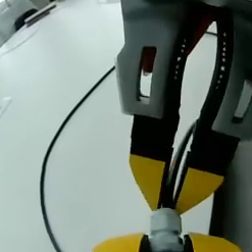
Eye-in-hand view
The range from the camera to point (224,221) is 22.7 centimetres.
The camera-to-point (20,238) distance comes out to 29.9 centimetres.
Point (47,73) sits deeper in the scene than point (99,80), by 11.9 centimetres.
